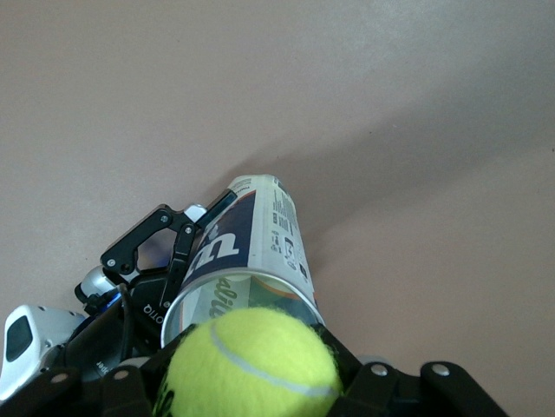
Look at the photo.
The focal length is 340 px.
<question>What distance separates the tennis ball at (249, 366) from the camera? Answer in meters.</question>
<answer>0.095 meters.</answer>
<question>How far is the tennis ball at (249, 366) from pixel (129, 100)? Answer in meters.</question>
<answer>0.308 meters.</answer>
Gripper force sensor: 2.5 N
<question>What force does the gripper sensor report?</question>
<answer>2.5 N</answer>
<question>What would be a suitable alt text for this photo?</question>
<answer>A yellow-green tennis ball in front of a labelled can, with black robotic gripper parts against a plain pale surface.</answer>
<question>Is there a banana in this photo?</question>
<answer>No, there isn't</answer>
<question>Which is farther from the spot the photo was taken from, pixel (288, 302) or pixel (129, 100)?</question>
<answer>Pixel (129, 100).</answer>
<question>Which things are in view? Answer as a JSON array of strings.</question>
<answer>["tennis ball", "can", "black robotic gripper", "white device with a dark panel"]</answer>
